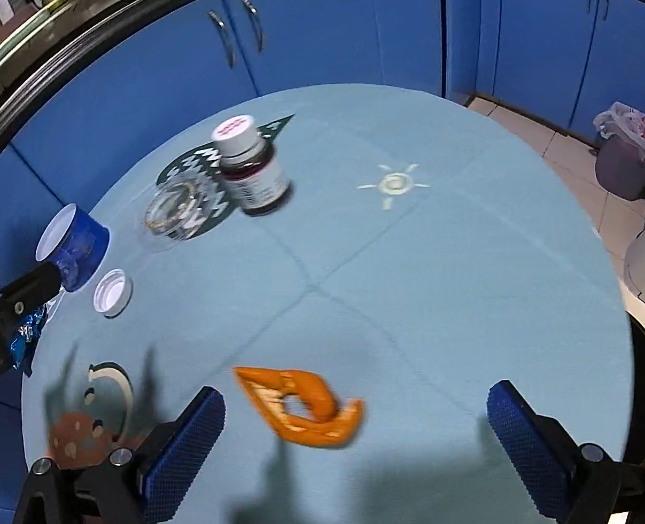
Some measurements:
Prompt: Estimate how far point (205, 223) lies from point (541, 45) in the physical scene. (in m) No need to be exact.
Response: The distance is about 1.38 metres.

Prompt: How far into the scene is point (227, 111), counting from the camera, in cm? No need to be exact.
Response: That's 39 centimetres.

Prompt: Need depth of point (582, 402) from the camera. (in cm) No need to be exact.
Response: 12 centimetres or so.

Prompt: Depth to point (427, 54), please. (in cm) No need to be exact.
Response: It's about 86 centimetres away.

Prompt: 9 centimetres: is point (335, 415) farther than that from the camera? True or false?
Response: true

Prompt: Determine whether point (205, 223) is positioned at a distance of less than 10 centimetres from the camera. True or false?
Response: false

